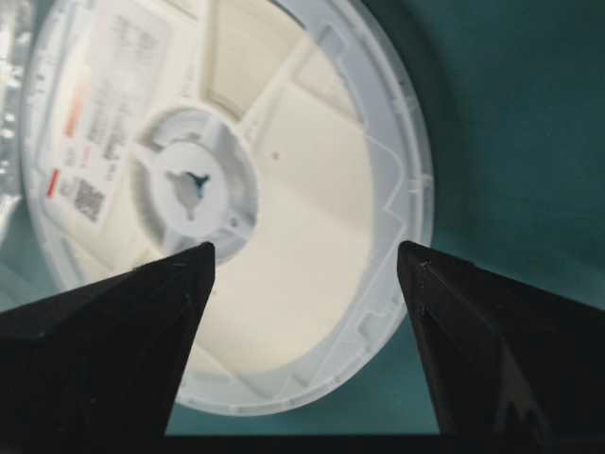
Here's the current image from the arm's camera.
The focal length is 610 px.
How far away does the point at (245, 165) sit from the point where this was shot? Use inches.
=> roughly 8.2 in
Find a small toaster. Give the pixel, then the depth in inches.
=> no small toaster visible
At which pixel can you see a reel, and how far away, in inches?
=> (283, 188), 8.0 in
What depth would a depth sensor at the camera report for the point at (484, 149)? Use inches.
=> roughly 6.8 in
